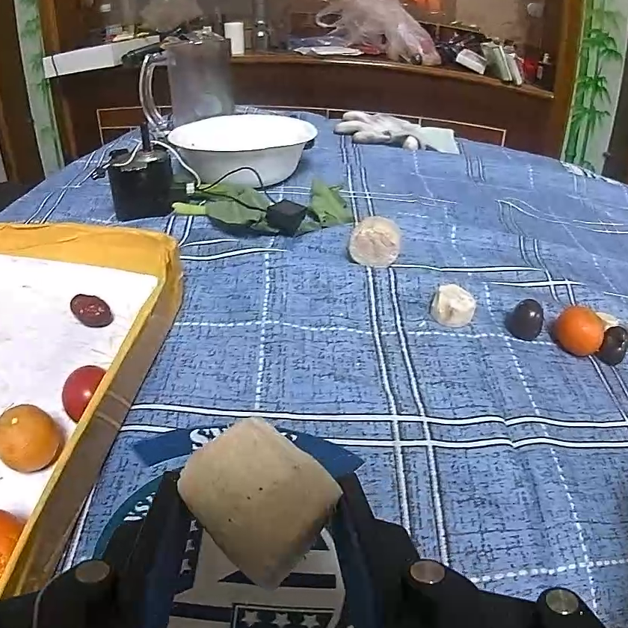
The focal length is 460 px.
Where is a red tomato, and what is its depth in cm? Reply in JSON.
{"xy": [84, 380], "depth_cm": 20.9}
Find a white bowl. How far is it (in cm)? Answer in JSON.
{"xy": [266, 154], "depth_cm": 39.1}
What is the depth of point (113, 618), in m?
0.069
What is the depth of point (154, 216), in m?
0.393
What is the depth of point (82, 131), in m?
1.053
